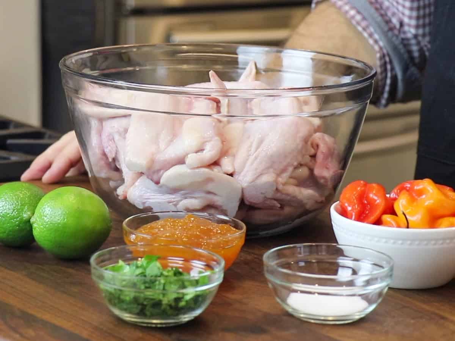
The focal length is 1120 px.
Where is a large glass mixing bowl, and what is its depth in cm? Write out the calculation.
Location: (217, 128)
Edges: (71, 116), (358, 135)
Apparent span = √((358 − 71)² + (135 − 116)²) = 288 px
Real span ≈ 23.7 cm
Depth = focal length × real span / apparent span = 1120 × 23.7 / 288 = 92.2 cm
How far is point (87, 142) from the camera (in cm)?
97.1
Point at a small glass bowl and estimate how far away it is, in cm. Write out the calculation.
Location: (154, 299)
Edges: (97, 284), (222, 280)
Apparent span = √((222 − 97)² + (284 − 280)²) = 125 px
Real span ≈ 8.5 cm
Depth = focal length × real span / apparent span = 1120 × 8.5 / 125 = 76.2 cm
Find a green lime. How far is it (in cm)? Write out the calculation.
Location: (71, 222)
Edges: (32, 226), (109, 219)
Apparent span = √((109 − 32)² + (226 − 219)²) = 77 px
Real span ≈ 6.0 cm
Depth = focal length × real span / apparent span = 1120 × 6.0 / 77 = 87.3 cm
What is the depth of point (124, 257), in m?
0.815
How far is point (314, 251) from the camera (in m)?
0.848
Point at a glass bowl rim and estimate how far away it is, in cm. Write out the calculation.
Location: (209, 93)
Edges: (58, 65), (372, 77)
Apparent span = √((372 − 58)² + (77 − 65)²) = 314 px
Real span ≈ 25.8 cm
Depth = focal length × real span / apparent span = 1120 × 25.8 / 314 = 92.0 cm
